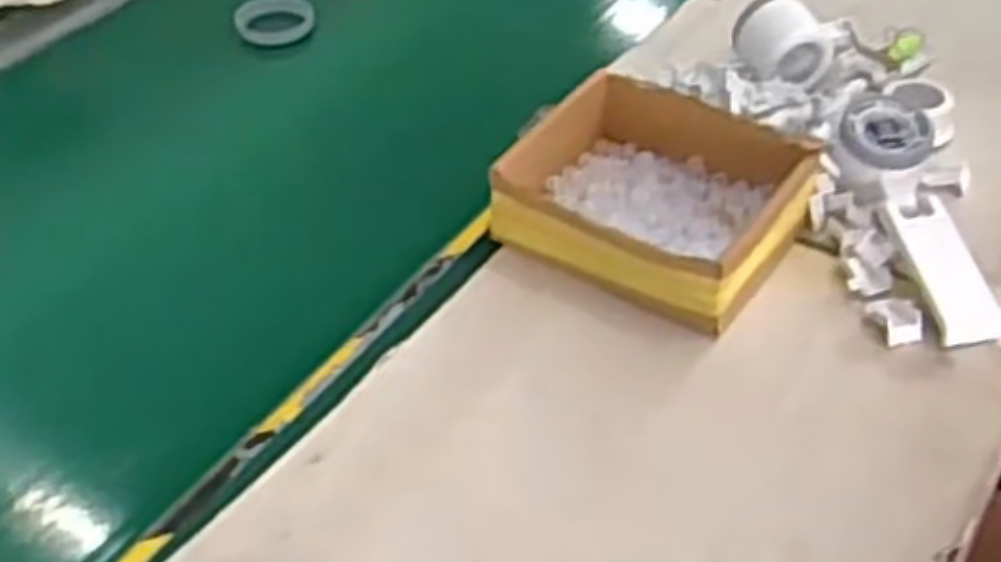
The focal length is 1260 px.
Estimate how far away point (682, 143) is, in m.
0.75
